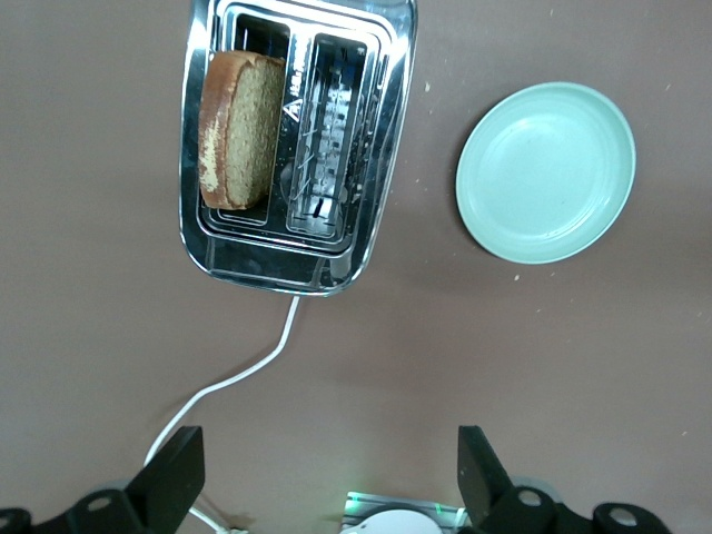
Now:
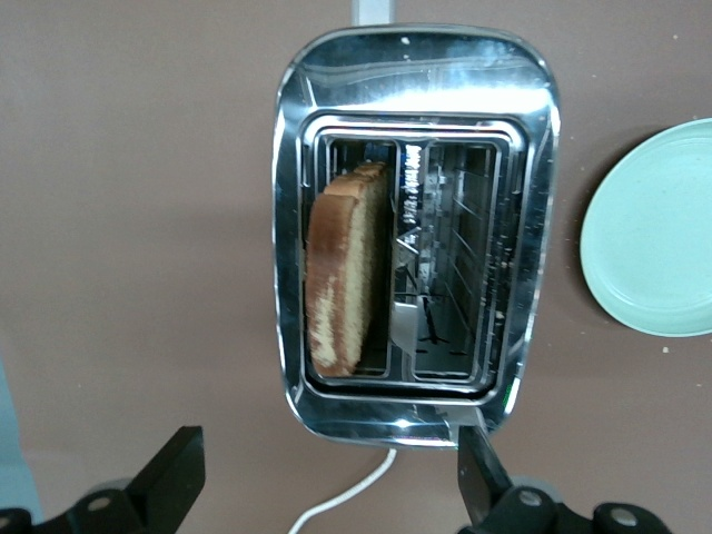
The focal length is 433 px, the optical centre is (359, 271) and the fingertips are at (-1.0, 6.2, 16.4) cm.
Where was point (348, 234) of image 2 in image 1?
[238, 83]
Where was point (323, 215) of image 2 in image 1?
[219, 64]
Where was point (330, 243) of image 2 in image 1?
[221, 84]
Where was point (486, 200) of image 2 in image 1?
[357, 93]
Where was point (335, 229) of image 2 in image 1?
[226, 75]
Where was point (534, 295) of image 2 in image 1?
[387, 172]
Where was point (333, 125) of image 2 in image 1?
[240, 2]
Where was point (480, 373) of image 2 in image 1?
[339, 232]
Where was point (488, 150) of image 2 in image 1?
[365, 54]
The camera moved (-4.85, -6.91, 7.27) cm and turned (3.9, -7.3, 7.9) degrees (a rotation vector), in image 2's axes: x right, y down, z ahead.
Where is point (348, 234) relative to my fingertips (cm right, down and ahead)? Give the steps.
In image 1: (238, 83)
Lens distortion: small
Corrected for the turn = (238, 83) rotated by (-3.9, 7.3, -7.9) degrees = (277, 135)
Shift in y = 135 − 234 = -99 px
Pixels from centre = 135 − 271 = -136 px
Depth = (focal length × move down − pixels from centre × move ahead) / shift = (433 × (-6.91) − (-136) × 7.27) / (-99) = (-2992.03 − (-988.72)) / (-99) = -2003.31 / (-99) = 20.2 cm
Right of the camera = (x − centre x) × depth / focal length = (348 − 359) × 20.2 / 433 = -0.5 cm
Down from the camera = (y − centre y) × depth / focal length = (234 − 271) × 20.2 / 433 = -1.7 cm
Offset = (right, down, depth) − fingertips = (-0.5, -1.7, 20.2) − (-1.0, 6.2, 16.4) = (0.5, -7.9, 3.8) cm
Would closing now pinch that exact spot? no
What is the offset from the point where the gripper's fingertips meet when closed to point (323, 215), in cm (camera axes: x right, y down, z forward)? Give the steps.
In image 1: (219, 64)
Lens distortion: small
Corrected for the turn = (219, 64) rotated by (-3.9, 7.3, -7.9) degrees = (257, 122)
Shift in y = 122 − 215 = -93 px
Pixels from centre = 122 − 271 = -149 px
Depth = (focal length × move down − pixels from centre × move ahead) / shift = (433 × (-6.91) − (-149) × 7.27) / (-93) = (-2992.03 − (-1083.23)) / (-93) = -1908.8 / (-93) = 20.5 cm
Right of the camera = (x − centre x) × depth / focal length = (323 − 359) × 20.5 / 433 = -1.7 cm
Down from the camera = (y − centre y) × depth / focal length = (215 − 271) × 20.5 / 433 = -2.7 cm
Offset = (right, down, depth) − fingertips = (-1.7, -2.7, 20.5) − (-1.0, 6.2, 16.4) = (-0.7, -8.9, 4.1) cm
Would closing now pinch that exact spot? no
